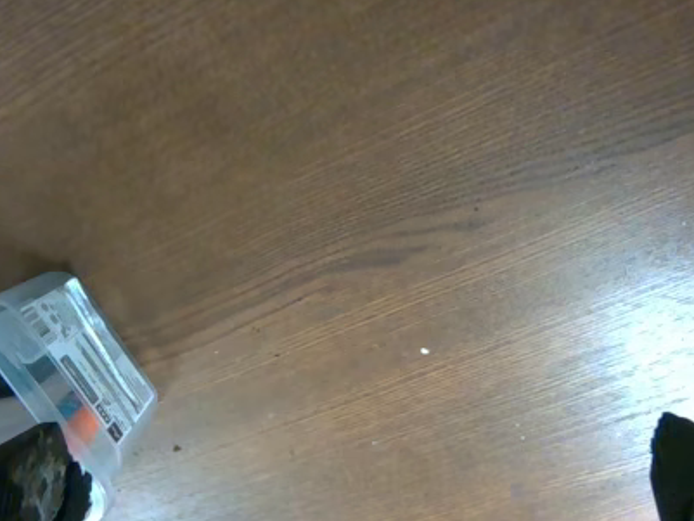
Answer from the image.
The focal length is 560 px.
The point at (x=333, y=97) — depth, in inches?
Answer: 12.1 in.
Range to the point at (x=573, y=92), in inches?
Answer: 11.7 in.
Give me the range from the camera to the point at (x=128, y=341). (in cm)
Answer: 36.2 cm.
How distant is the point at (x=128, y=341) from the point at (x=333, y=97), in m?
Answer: 0.203 m.
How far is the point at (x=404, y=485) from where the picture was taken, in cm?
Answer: 37.7 cm.
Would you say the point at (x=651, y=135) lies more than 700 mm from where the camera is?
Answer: No.
